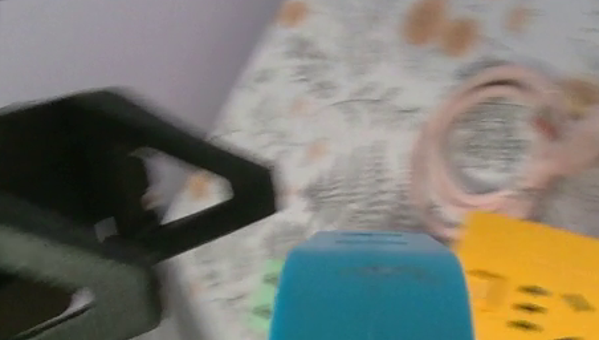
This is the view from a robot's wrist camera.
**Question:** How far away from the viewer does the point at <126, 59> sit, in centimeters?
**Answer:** Somewhere near 59.8 cm.

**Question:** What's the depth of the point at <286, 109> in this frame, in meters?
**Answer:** Estimated at 0.519 m.

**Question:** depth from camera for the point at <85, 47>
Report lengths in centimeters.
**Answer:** Roughly 57.7 cm from the viewpoint.

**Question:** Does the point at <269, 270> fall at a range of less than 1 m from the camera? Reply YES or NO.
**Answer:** YES

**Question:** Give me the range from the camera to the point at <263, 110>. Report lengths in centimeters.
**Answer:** Its depth is about 54.9 cm.

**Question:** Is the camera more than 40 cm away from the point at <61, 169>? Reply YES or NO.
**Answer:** NO

